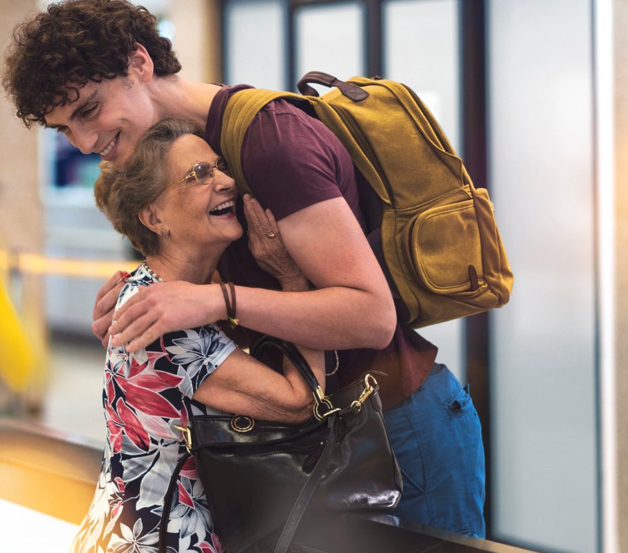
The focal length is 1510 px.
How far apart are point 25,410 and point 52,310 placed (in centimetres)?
532

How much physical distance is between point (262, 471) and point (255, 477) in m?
0.01

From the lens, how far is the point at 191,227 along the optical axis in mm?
2333

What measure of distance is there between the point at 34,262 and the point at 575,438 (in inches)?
206

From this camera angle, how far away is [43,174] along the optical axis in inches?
734

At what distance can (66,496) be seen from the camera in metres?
3.42

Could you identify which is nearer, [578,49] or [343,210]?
[343,210]

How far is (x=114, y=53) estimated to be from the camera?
2.35m

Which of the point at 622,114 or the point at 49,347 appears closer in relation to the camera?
the point at 622,114

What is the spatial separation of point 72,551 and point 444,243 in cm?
78

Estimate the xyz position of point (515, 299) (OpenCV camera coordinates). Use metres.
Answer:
(0.93, 0.11, 6.93)

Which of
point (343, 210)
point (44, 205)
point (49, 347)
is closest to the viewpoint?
point (343, 210)

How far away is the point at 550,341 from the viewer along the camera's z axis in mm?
6811

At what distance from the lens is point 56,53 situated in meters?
2.33

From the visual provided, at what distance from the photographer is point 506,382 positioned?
23.2 feet

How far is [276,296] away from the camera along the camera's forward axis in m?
2.27

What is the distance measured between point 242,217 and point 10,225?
9.78 meters

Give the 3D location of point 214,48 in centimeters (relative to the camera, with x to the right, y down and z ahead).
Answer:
(-58, -133, 875)

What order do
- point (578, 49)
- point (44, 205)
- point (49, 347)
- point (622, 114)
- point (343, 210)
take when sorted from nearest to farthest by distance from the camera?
point (343, 210), point (622, 114), point (578, 49), point (49, 347), point (44, 205)

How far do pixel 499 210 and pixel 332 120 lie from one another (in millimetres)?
4664

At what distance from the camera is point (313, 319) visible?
2.27 metres

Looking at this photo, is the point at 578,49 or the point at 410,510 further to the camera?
the point at 578,49

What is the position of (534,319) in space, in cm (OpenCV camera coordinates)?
(101, 19, 687)
